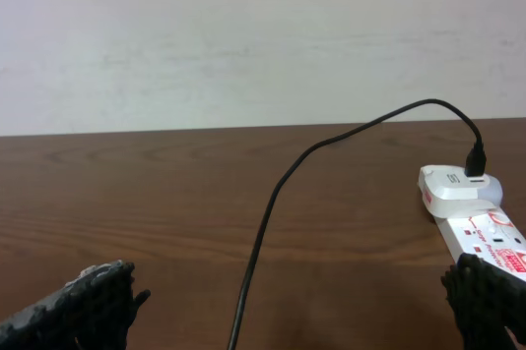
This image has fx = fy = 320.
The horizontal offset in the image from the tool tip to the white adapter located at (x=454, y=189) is 6.6 inches right.
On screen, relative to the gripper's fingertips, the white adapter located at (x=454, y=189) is higher.
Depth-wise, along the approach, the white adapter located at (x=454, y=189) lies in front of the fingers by 8.2 inches.
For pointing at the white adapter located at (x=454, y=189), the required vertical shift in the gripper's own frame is down.
